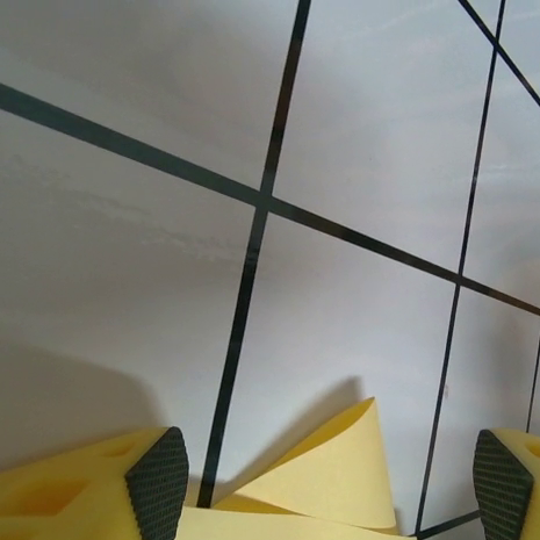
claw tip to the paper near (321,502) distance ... 0.042 m.
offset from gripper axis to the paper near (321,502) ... 0.002 m left, 0.038 m down.
